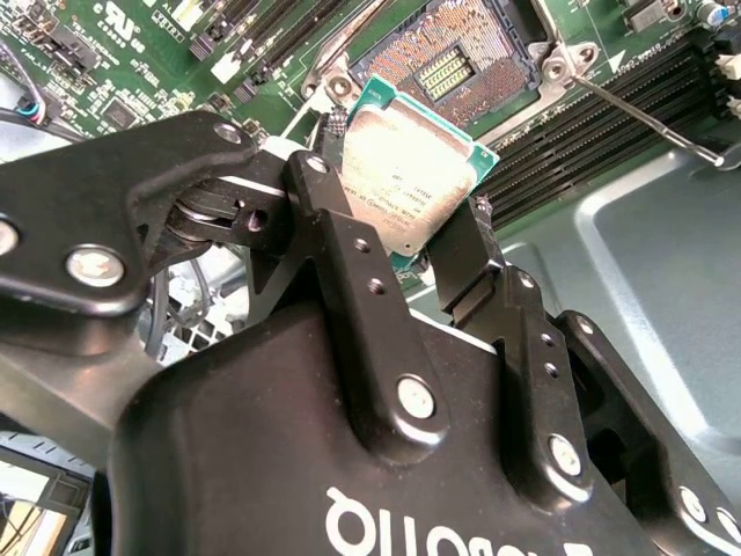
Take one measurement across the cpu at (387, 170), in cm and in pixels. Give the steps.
Actual span ≈ 4.2 cm
Endpoints: (345, 140), (451, 215)
Span in pixels = √((451 - 345)² + (215 - 140)²) = 130 px
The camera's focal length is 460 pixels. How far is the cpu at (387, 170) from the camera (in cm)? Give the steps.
Depth = focal length · actual span / span in pixels = 460 · 4.2 / 130 = 14.9 cm
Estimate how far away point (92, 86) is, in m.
0.189
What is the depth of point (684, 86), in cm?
18.2
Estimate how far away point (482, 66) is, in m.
0.178
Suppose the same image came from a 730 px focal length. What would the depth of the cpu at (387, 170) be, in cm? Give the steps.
Depth = focal length · actual span / span in pixels = 730 · 4.2 / 130 = 23.6 cm
